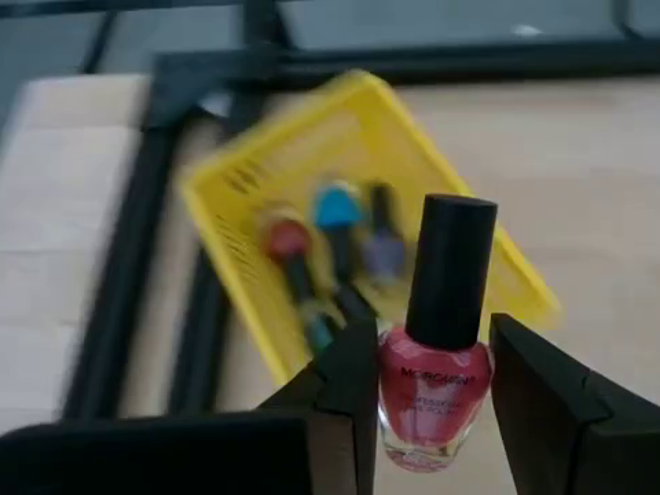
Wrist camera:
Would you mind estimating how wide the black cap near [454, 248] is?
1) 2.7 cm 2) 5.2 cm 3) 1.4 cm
3

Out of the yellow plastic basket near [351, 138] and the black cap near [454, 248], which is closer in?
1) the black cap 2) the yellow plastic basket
1

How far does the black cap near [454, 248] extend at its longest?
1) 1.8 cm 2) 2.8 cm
2

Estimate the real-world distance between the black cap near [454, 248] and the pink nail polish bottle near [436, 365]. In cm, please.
2.2 cm

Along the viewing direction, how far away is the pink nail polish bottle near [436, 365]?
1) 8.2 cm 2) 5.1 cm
1

